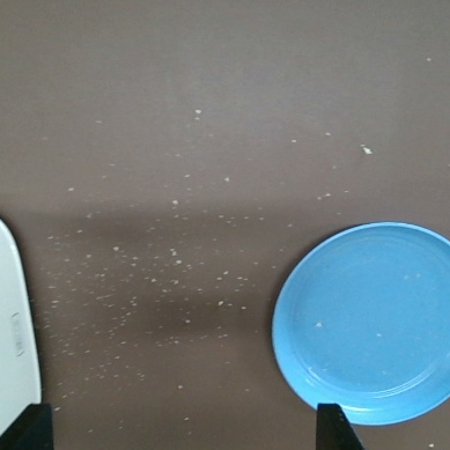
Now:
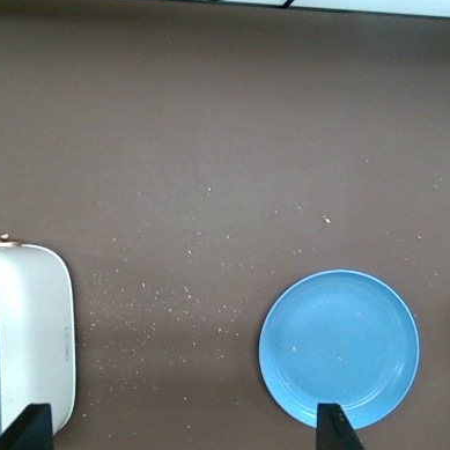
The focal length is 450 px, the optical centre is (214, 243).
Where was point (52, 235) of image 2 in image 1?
out of view
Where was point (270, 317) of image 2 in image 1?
[287, 286]
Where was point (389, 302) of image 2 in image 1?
[449, 262]
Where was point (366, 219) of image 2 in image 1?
[422, 146]
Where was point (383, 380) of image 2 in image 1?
[435, 359]
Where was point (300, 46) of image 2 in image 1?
out of view
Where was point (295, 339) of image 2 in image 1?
[320, 312]
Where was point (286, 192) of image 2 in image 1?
[308, 112]
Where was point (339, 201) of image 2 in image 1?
[385, 122]
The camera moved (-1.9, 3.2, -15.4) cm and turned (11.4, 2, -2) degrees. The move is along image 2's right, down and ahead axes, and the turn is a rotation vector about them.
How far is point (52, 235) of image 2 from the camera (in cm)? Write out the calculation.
Match in image 1: out of view, so can't triangulate
Depth by eye ≈ 55.5 cm
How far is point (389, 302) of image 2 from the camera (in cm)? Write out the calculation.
Match in image 1: (449, 262)
Lens distortion: small
Without the rotation = (449, 262) rotated by (-11.4, -2, 2) degrees = (434, 361)
Parallax in y = 361 - 302 = 59 px
Pixels from centre = 361 - 243 = 118 px
Depth = (focal length * move down - pixels from centre * move ahead) / parallax = (450 * 3.2 - 118 * (-15.4)) / 59 = (1440 - (-1817.2)) / 59 = 3257.2 / 59 = 55.2 cm
